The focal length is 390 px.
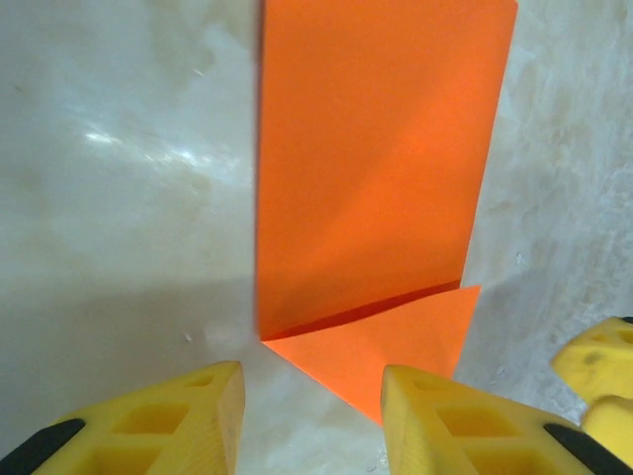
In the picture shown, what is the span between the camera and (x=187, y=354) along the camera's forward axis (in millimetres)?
94

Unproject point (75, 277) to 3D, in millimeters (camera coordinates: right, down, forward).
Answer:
(-45, 7, 74)

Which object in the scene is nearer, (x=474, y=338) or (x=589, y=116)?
(x=474, y=338)

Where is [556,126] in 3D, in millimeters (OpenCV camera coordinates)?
(128, -59, 199)

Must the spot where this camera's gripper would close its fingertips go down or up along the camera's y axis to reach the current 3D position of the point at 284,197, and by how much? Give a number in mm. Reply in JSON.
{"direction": "up", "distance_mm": 45}

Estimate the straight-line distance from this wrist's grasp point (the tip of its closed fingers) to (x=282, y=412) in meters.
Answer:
0.034

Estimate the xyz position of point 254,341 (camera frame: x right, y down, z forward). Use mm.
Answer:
(-15, 28, 106)

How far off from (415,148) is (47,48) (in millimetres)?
100

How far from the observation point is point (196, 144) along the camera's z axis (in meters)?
0.082

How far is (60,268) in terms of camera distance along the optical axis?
0.072 meters

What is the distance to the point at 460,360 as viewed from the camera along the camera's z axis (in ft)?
0.637

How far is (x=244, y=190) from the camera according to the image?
9.3cm

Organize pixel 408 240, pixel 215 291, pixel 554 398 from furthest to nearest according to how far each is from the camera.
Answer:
pixel 554 398
pixel 408 240
pixel 215 291

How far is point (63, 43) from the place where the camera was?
0.210ft

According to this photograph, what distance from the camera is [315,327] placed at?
0.118 m

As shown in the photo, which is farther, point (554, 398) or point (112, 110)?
point (554, 398)

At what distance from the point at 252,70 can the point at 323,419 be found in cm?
11.2

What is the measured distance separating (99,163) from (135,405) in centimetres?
4.5

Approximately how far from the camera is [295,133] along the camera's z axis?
9.7 cm

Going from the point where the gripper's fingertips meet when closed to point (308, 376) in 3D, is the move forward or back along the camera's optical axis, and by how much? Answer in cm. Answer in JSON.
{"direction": "forward", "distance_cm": 3.0}

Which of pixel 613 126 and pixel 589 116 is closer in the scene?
pixel 589 116

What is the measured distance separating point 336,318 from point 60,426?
0.254 ft

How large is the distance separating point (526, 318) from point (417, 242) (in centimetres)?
14.8

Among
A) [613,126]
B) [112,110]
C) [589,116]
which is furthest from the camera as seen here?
[613,126]

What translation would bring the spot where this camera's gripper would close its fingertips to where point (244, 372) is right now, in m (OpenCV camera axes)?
(-0.019, 0.002, 0.013)

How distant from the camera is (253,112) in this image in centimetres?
8.9

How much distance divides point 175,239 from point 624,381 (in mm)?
178
